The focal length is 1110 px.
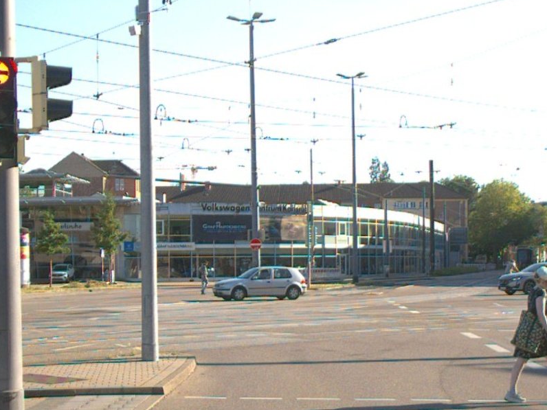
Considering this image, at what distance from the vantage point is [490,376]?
16.5m

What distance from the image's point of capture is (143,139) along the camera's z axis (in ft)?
55.0

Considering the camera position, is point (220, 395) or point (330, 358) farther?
point (330, 358)

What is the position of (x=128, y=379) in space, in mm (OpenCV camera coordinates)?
(-1819, 2077, 13723)

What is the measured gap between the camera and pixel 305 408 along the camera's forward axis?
1221 cm

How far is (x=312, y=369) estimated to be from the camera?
16880 millimetres

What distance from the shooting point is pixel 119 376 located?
1414cm

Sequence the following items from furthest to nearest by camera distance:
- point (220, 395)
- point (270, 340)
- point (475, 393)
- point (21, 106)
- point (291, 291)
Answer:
point (291, 291) → point (270, 340) → point (475, 393) → point (220, 395) → point (21, 106)

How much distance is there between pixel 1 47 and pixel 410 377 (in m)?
8.66

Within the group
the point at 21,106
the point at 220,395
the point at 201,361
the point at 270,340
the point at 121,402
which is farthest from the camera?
the point at 270,340

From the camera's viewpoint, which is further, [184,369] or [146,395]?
[184,369]

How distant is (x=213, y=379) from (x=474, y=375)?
4.04m

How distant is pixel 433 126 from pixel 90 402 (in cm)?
2327

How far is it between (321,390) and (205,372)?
2.52m

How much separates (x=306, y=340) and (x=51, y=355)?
18.4 feet

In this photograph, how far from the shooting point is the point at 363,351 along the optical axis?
20.0 metres

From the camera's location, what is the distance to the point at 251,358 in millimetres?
18436

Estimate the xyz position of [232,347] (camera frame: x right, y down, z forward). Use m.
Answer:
(-0.76, 2.53, 20.45)

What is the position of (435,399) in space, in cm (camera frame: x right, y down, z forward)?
(195, 224, 1336)

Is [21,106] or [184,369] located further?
[184,369]

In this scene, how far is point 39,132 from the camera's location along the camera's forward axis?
368 inches

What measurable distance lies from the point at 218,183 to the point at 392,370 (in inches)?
1659

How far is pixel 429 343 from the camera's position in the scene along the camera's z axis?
2216cm
